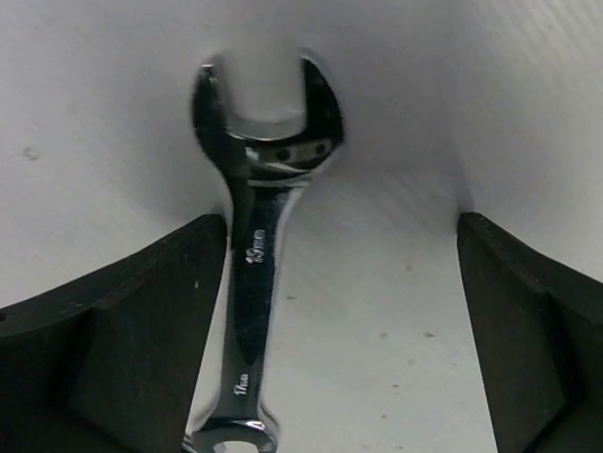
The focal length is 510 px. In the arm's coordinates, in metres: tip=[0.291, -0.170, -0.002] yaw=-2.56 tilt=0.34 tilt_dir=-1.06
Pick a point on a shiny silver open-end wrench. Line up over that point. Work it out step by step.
Shiny silver open-end wrench: at (266, 172)
Spot straight below the gripper: (340, 222)
Offset right in the picture ≈ -0.019 m
Offset up in the picture ≈ 0.018 m
Picture right, in the arm's axes = (cos(yaw), sin(yaw)) = (cos(-2.56), sin(-2.56)) = (-0.836, -0.549)
Picture up, in the arm's axes = (-sin(yaw), cos(yaw)) = (0.549, -0.836)
Move = offset right · picture right + offset up · picture up = -0.019 · (-0.836, -0.549) + 0.018 · (0.549, -0.836) = (0.026, -0.005) m
New position = tip + move = (0.291, -0.170) + (0.026, -0.005) = (0.317, -0.175) m
Length of the move = √(0.026² + (-0.005)²) = 0.026 m
Lined up before moving (within 0.02 m)? 0.026 ≥ 0.02, so no
